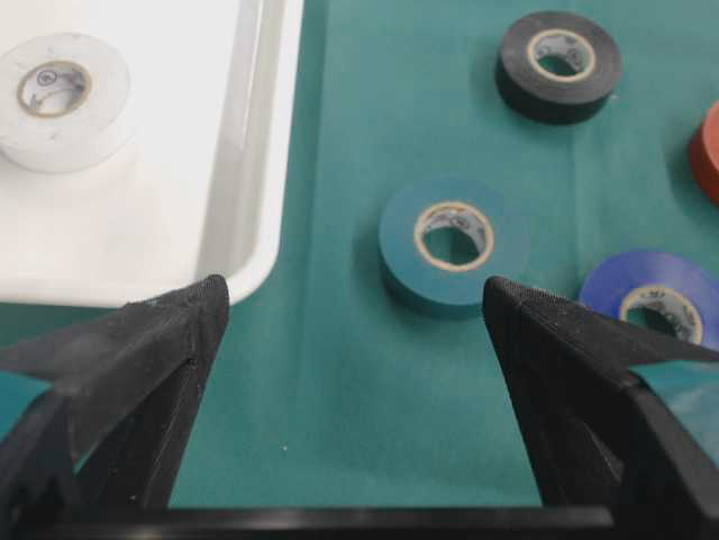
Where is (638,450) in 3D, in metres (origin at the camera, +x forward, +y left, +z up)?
(0.093, -0.038, -0.024)

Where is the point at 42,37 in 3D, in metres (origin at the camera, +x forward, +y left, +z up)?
(0.372, 0.160, 0.119)

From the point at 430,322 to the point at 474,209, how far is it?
5.8 cm

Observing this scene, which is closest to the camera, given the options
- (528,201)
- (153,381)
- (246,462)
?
(153,381)

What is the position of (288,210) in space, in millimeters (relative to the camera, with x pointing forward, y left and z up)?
(357, 30, 27)

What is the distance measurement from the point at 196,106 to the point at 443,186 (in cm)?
14.0

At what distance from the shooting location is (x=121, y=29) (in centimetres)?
40.4

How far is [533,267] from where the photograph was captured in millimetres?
347

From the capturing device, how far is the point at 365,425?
0.31 meters

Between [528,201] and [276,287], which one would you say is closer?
[276,287]

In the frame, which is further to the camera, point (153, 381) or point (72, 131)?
point (72, 131)

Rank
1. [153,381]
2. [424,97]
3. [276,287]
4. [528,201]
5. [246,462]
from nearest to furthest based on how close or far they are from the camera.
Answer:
1. [153,381]
2. [246,462]
3. [276,287]
4. [528,201]
5. [424,97]

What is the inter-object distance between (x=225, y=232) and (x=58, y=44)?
0.14 meters

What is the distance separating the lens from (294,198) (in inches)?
14.19

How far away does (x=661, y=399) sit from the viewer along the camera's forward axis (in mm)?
92

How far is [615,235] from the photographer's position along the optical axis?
0.36m

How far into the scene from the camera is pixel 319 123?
1.254 feet

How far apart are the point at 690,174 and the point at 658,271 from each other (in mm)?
78

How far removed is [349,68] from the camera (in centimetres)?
40.0

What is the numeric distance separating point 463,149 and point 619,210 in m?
0.09

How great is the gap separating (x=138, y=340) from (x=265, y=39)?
30.3 cm

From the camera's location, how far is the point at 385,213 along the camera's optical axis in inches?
13.34

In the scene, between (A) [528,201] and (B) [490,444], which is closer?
(B) [490,444]
